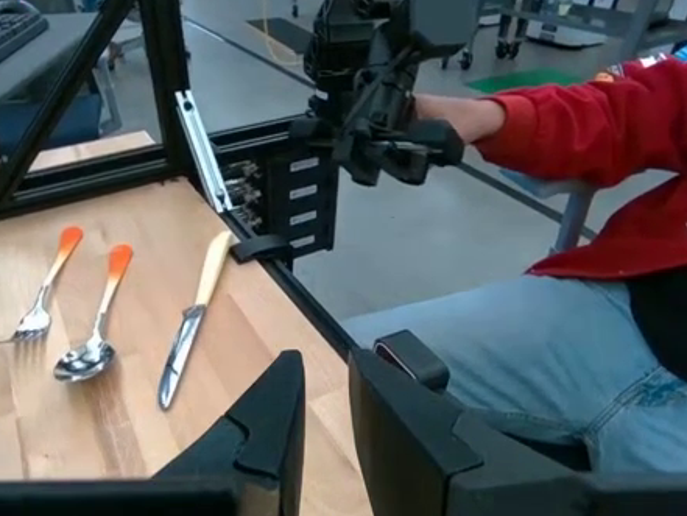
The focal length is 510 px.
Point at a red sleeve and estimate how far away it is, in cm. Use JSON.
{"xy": [659, 111], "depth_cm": 52.4}
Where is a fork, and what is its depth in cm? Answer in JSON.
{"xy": [36, 321], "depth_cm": 42.3}
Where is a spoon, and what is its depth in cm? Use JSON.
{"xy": [88, 359], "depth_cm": 37.7}
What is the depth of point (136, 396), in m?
0.360
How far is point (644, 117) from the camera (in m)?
0.525
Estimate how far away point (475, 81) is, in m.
3.194
